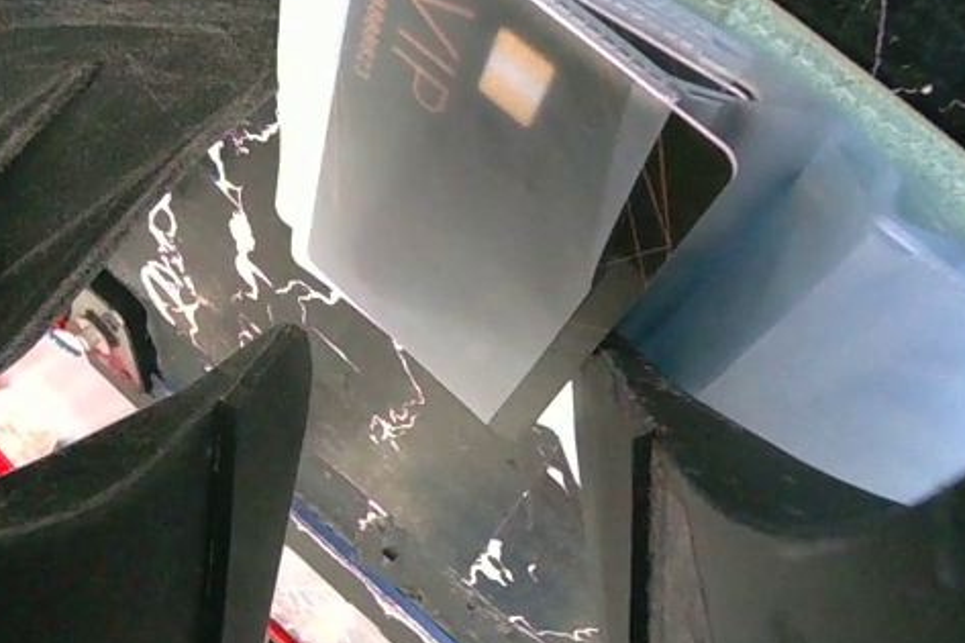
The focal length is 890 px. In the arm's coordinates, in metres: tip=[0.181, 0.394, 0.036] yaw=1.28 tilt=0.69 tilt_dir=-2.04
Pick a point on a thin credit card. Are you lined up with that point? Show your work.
Thin credit card: pixel (521, 178)
Going straight down, the gripper lands at: (437, 341)
Error right in the image ≈ 0.016 m
Error up in the image ≈ 0.043 m
Image right, in the arm's axes = (cos(yaw), sin(yaw)) = (cos(1.28), sin(1.28)) = (0.287, 0.958)
Image up, in the arm's axes = (-sin(yaw), cos(yaw)) = (-0.958, 0.287)
Move = error right · image right + error up · image up = 0.016 · (0.287, 0.958) + 0.043 · (-0.958, 0.287) = (-0.037, 0.028) m
Goal = tip + move = (0.181, 0.394) + (-0.037, 0.028) = (0.144, 0.422) m
Distance to move = √((-0.037)² + 0.028²) = 0.046 m
Lined up (within 0.02 m)? 0.046 ≥ 0.02, so no
